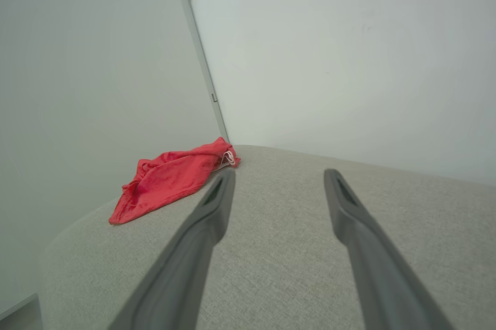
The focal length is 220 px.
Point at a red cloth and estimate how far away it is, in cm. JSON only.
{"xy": [172, 175], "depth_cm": 44.7}
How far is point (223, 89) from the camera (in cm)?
91.5
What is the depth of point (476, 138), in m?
0.454
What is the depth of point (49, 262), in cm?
34.1
